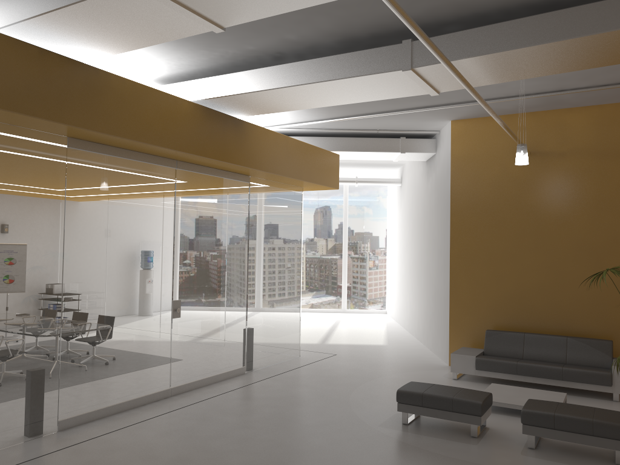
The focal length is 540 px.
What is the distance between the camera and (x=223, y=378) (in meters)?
8.40

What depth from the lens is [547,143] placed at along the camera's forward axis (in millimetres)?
9077

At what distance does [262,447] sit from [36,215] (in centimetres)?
342

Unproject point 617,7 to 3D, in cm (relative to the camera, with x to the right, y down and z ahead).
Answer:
(274, -200, 478)

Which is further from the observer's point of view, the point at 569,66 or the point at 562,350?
the point at 562,350

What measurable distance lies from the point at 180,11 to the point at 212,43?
1.82 m

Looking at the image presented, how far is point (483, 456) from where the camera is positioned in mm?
5442

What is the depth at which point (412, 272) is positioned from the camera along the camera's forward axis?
1342cm

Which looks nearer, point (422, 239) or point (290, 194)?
point (290, 194)

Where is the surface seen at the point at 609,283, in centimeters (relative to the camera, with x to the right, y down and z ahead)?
(476, 81, 854)

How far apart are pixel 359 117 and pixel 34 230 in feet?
19.2

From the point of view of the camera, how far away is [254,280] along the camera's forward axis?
9110 millimetres

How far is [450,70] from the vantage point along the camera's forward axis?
16.5 feet

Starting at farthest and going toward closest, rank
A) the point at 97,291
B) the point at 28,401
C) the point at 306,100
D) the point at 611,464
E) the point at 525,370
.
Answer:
the point at 525,370, the point at 306,100, the point at 97,291, the point at 28,401, the point at 611,464

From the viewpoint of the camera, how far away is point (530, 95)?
8196 millimetres

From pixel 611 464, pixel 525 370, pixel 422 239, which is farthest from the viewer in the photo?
pixel 422 239

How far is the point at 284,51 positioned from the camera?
661 cm

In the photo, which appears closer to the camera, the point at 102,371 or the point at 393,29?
the point at 393,29

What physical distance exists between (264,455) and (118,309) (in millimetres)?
2650

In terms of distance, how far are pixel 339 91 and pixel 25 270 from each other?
410 cm

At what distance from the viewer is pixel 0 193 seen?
212 inches

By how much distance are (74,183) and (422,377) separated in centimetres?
604

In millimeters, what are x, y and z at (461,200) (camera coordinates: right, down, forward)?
(2760, -590, 9773)
